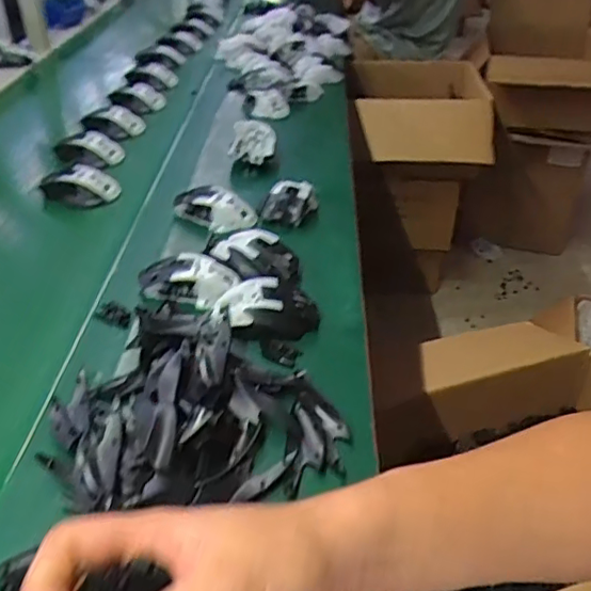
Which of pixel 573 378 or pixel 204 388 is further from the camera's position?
pixel 573 378

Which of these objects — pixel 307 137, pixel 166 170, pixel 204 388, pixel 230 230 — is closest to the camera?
pixel 204 388

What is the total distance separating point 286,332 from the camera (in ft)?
2.12

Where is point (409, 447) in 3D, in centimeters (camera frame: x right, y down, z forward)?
(20.2, 27.1, 110.1)

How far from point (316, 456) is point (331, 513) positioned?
0.22 metres

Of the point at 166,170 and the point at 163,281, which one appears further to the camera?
the point at 166,170

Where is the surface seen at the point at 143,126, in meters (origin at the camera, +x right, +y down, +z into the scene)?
(-0.256, -0.285, 1.043)

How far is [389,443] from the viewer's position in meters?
1.09

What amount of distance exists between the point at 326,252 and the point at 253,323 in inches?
7.69

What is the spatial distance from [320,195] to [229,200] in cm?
13.6

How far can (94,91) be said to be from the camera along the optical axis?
1.93 m

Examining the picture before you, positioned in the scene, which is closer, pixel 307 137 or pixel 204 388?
pixel 204 388

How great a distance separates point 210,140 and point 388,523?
31.66 inches

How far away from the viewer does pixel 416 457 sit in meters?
1.12

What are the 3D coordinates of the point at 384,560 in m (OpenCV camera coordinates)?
(0.045, 0.134, 0.313)

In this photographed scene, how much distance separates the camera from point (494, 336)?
116.6 centimetres

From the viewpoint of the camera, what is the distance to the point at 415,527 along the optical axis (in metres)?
0.31

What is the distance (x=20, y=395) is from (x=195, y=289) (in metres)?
1.46

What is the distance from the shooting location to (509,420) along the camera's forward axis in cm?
110.5

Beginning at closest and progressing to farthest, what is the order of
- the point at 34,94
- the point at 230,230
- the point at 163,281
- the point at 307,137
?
the point at 163,281
the point at 230,230
the point at 307,137
the point at 34,94

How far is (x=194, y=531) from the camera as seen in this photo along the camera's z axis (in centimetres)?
28.3

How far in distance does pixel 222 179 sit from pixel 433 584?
70.5 centimetres

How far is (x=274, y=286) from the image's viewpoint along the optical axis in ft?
2.18
